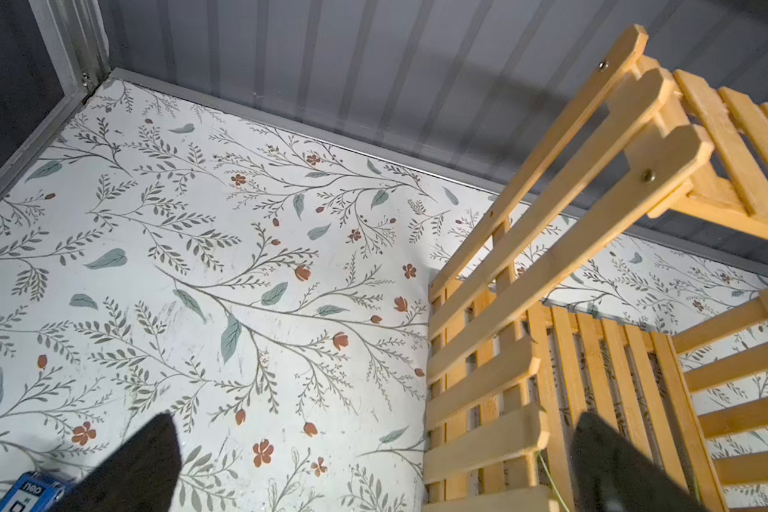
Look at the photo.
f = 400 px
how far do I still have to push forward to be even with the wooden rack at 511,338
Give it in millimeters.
136 millimeters.
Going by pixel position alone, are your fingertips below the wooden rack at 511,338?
Yes.
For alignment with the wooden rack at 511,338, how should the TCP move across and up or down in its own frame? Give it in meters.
Right 0.091 meters, then down 0.105 meters.
